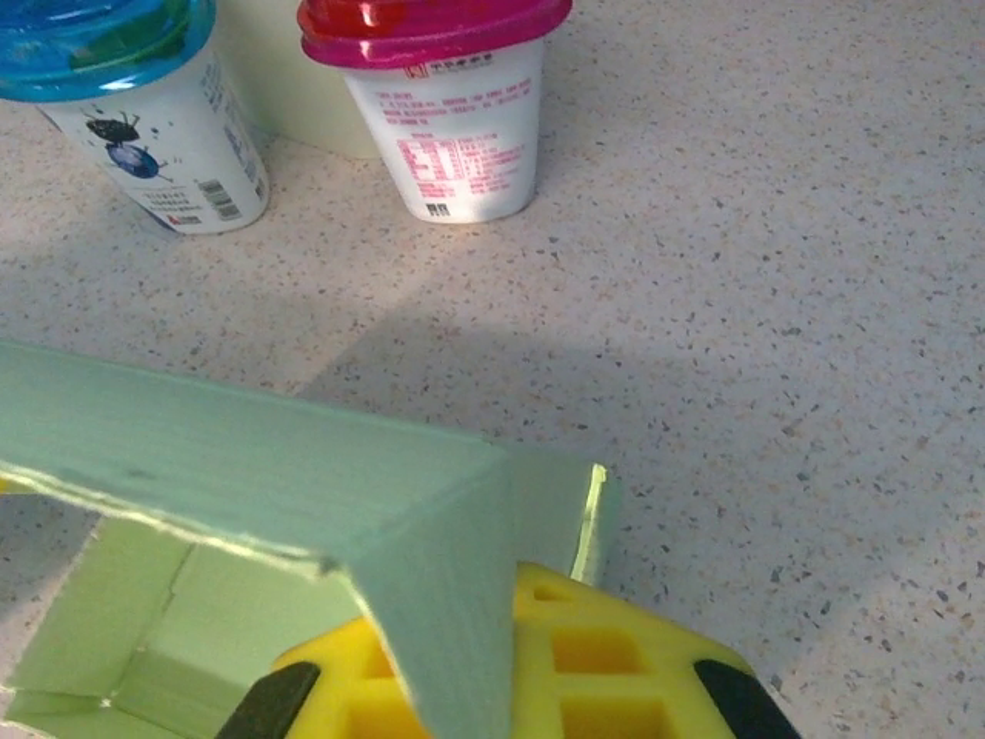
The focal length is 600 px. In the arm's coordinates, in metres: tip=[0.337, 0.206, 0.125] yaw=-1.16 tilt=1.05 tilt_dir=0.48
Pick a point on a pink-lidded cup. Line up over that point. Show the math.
Pink-lidded cup: pixel (442, 73)
Going straight down, the gripper lands at: (547, 686)
Error right in the image ≈ -0.021 m
Error up in the image ≈ 0.186 m
Image right, in the arm's axes = (cos(yaw), sin(yaw)) = (cos(-1.16), sin(-1.16)) = (0.399, -0.917)
Image up, in the arm's axes = (-sin(yaw), cos(yaw)) = (0.917, 0.399)
Move = error right × image right + error up × image up = -0.021 × (0.399, -0.917) + 0.186 × (0.917, 0.399) = (0.162, 0.093) m
Target = tip + move = (0.337, 0.206) + (0.162, 0.093) = (0.499, 0.299) m
Distance to move = √(0.162² + 0.093²) = 0.187 m
Lined up already (within 0.02 m)? 0.187 ≥ 0.02, so no
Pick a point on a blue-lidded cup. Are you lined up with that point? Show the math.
Blue-lidded cup: pixel (125, 73)
Going straight down, the gripper lands at: (547, 686)
Error right in the image ≈ -0.140 m
Error up in the image ≈ 0.196 m
Image right, in the arm's axes = (cos(yaw), sin(yaw)) = (cos(-1.16), sin(-1.16)) = (0.399, -0.917)
Image up, in the arm's axes = (-sin(yaw), cos(yaw)) = (0.917, 0.399)
Move = error right × image right + error up × image up = -0.140 × (0.399, -0.917) + 0.196 × (0.917, 0.399) = (0.124, 0.207) m
Target = tip + move = (0.337, 0.206) + (0.124, 0.207) = (0.461, 0.413) m
Distance to move = √(0.124² + 0.207²) = 0.241 m
Lined up (within 0.02 m)? 0.241 ≥ 0.02, so no
